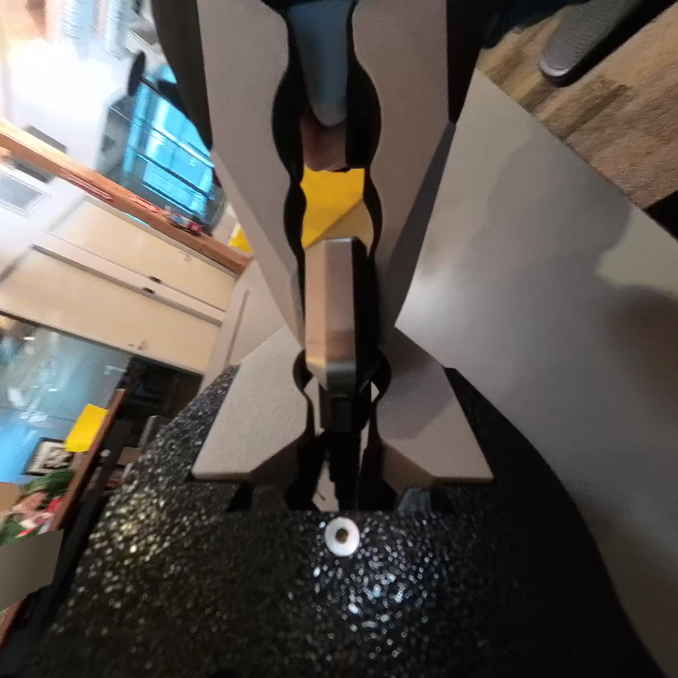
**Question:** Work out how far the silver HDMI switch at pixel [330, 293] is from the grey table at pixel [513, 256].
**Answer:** 15.0 centimetres

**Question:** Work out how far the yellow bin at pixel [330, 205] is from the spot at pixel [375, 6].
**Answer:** 33.1 centimetres

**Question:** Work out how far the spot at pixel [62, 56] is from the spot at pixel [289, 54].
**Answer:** 573.7 centimetres

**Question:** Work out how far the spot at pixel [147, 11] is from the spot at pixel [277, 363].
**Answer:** 755.9 centimetres

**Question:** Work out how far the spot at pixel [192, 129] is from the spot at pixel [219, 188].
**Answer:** 103.5 centimetres

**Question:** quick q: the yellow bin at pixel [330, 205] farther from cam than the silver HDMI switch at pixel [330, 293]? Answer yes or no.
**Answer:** yes

